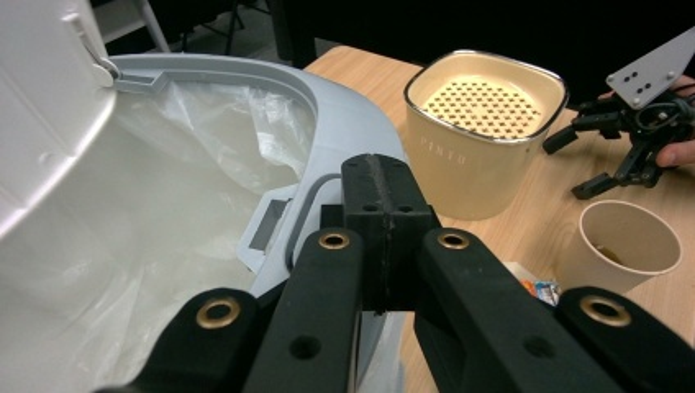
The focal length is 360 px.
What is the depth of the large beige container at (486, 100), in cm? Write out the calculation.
Real size ≈ 13.8 cm
Edge pixels: (405, 92), (530, 161)
Size in pixels = √((530 - 405)² + (161 - 92)²) = 143 px
Distance = focal length · real size / size in pixels = 360 · 13.8 / 143 = 34.7 cm
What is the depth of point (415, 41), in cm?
126.4
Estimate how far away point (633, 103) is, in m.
0.349
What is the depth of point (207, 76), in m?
0.183
